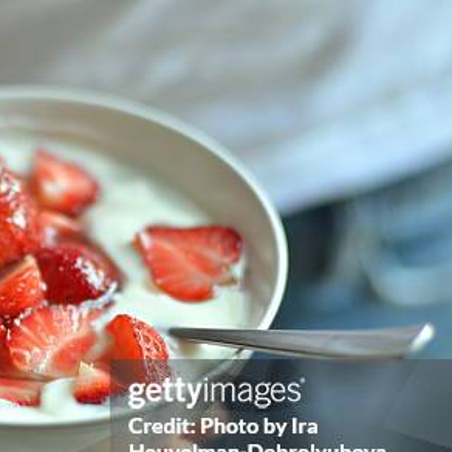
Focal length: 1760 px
Prompt: What is the distance between the metal spoon near (x=318, y=342) and the white ceramic bowl near (x=30, y=115), measured point to point, in cm?
Response: 15

Prompt: What's the distance from my viewpoint to the white ceramic bowl, in cm?
Response: 54

Prompt: What depth would a depth sensor at the camera report for the metal spoon, in cm?
Response: 43

Prompt: Depth estimate for the spot at pixel (x=135, y=423), please. (Unit: cm)
Response: 44

Prompt: Distance of the spot at pixel (x=56, y=307) from the lens, in cm?
Response: 47

Prompt: Where along the depth axis is the spot at pixel (x=147, y=378), counting from the camera, in cm?
Response: 45

